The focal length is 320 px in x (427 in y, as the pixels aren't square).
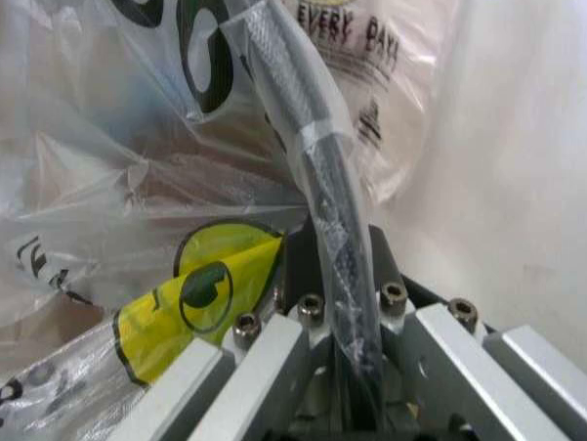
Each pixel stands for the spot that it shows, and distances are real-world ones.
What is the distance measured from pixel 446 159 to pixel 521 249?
0.412 feet

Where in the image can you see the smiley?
(203, 286)

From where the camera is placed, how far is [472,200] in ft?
1.291

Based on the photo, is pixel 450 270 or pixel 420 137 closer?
pixel 420 137

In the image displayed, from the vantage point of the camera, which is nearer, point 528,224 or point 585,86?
point 585,86

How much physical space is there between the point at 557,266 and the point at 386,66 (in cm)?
27.7

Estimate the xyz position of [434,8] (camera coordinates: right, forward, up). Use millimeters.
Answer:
(118, 263, 133)

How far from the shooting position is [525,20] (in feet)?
0.954

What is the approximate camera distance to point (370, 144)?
374 millimetres

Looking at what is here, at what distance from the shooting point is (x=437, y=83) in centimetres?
28.0

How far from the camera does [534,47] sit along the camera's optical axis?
29.7 centimetres

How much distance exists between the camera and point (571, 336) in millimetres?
406

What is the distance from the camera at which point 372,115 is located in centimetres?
36.5

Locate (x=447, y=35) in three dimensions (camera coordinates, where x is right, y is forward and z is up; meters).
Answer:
(0.128, 0.259, 0.114)

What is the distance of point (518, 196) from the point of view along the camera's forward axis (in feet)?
1.190

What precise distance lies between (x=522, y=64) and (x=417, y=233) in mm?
203
